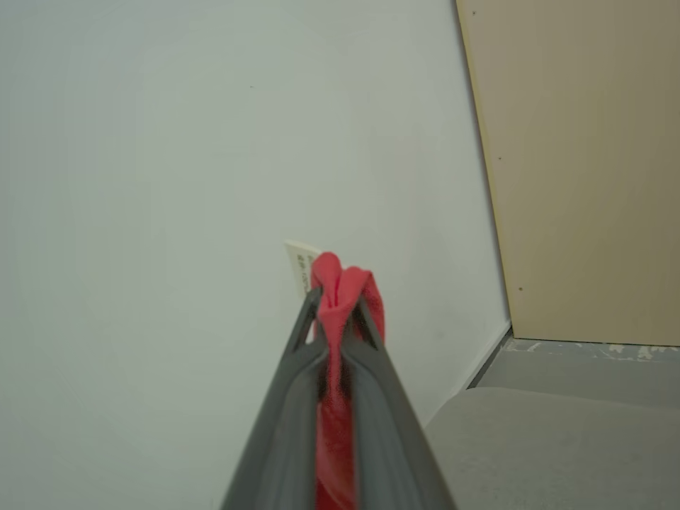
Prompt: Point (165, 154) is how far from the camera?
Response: 456 millimeters.

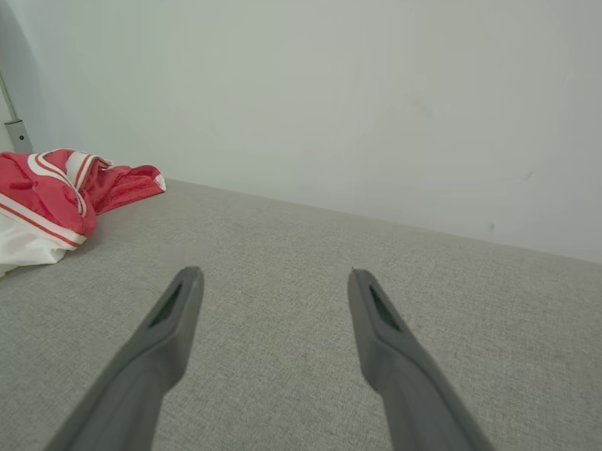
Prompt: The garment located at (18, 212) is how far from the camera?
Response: 343 millimeters.

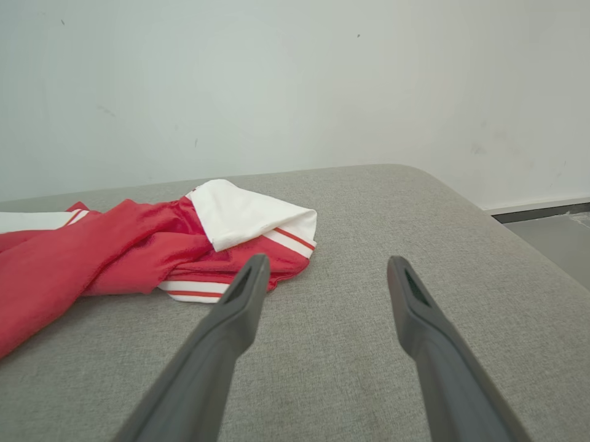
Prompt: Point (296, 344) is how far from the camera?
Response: 208 millimeters.

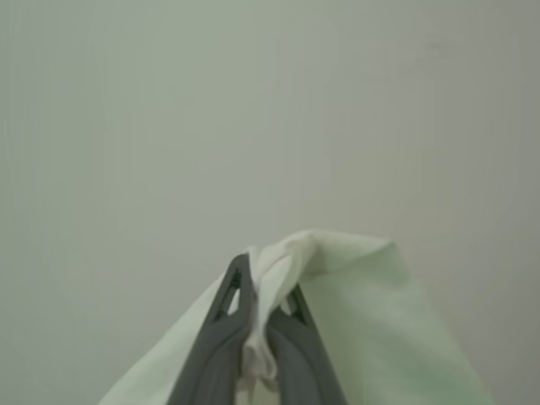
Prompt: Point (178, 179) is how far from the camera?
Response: 400 millimeters.

